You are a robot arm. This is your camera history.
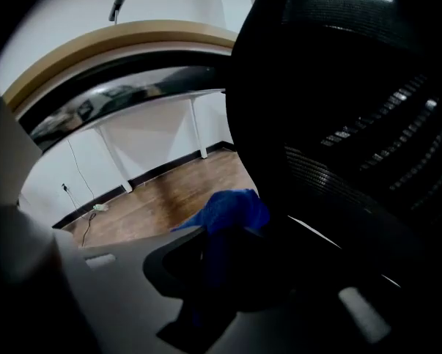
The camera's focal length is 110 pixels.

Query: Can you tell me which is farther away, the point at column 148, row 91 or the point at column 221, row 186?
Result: point at column 221, row 186
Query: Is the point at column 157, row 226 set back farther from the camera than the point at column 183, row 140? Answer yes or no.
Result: No
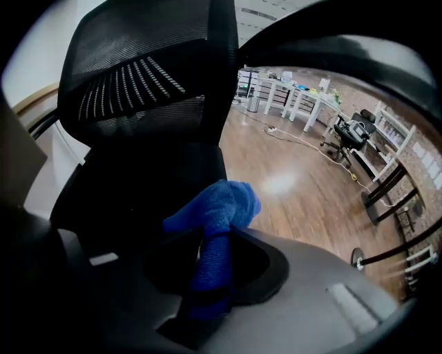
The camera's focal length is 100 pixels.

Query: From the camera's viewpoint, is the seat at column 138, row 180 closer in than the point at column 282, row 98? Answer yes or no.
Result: Yes
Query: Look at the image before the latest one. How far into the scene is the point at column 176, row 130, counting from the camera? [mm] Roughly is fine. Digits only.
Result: 1055
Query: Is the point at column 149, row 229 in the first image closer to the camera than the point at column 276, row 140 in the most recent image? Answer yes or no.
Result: Yes
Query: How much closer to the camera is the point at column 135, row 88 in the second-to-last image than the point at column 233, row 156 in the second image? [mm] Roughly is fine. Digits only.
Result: 907
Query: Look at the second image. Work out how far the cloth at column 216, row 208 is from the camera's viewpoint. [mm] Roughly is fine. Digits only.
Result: 108
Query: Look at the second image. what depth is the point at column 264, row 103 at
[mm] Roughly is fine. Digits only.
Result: 2201
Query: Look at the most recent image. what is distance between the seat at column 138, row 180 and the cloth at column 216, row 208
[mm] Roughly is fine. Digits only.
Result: 190
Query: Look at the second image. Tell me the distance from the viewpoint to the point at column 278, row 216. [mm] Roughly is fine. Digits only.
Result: 612
